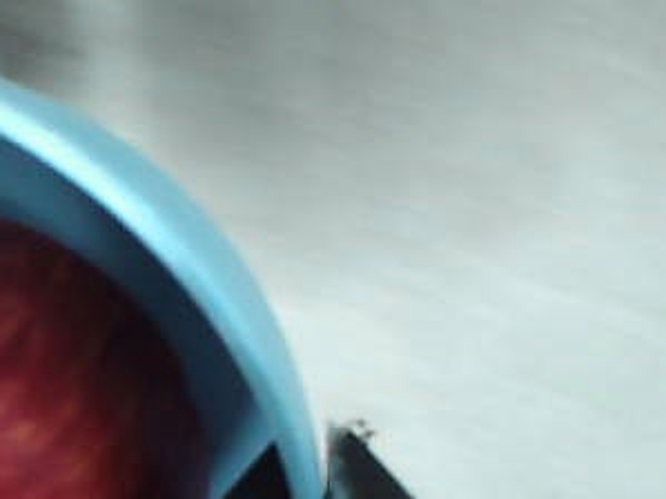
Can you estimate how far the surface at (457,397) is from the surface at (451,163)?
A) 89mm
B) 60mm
B

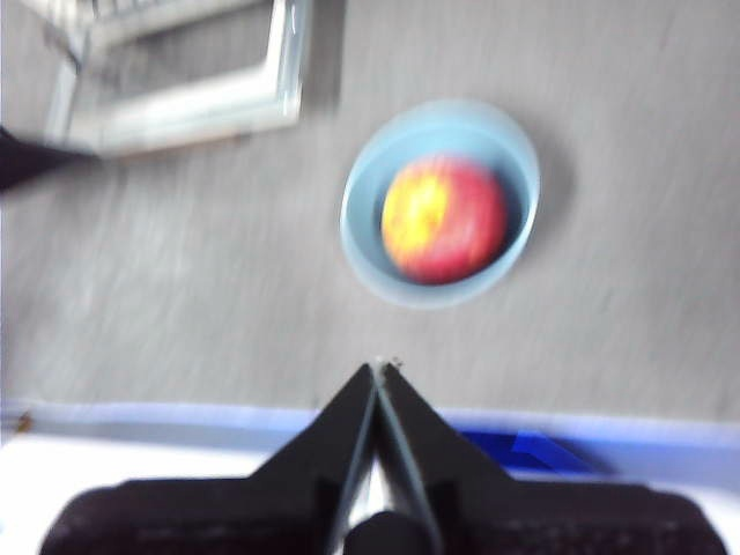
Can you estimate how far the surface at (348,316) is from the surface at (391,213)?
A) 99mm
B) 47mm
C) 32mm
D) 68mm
A

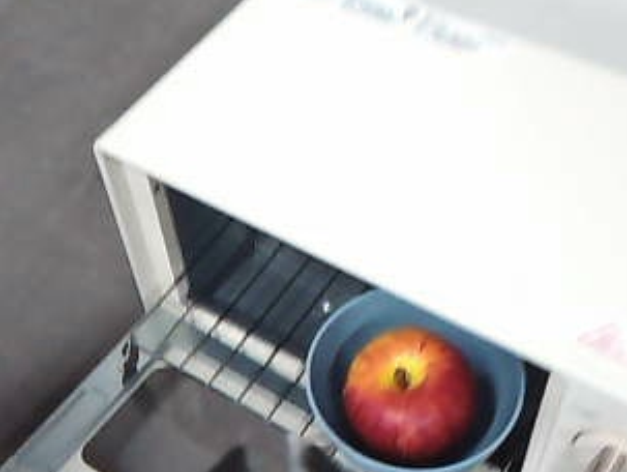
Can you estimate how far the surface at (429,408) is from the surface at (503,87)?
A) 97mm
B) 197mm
B

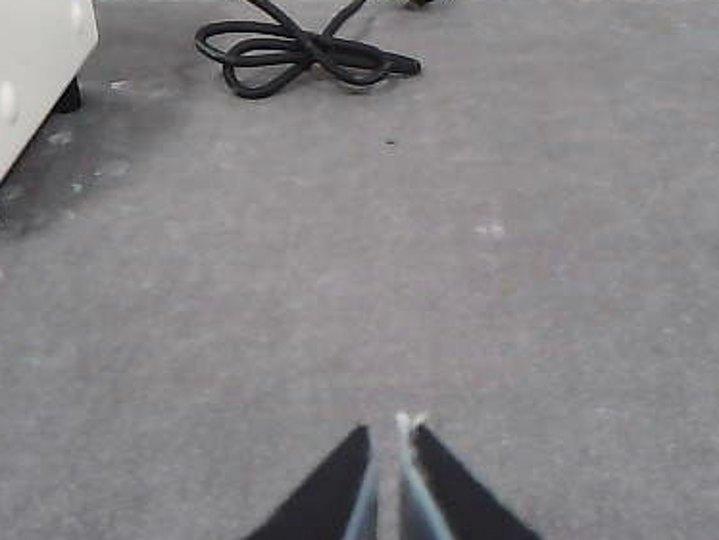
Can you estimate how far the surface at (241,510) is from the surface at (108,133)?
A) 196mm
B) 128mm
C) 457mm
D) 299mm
D

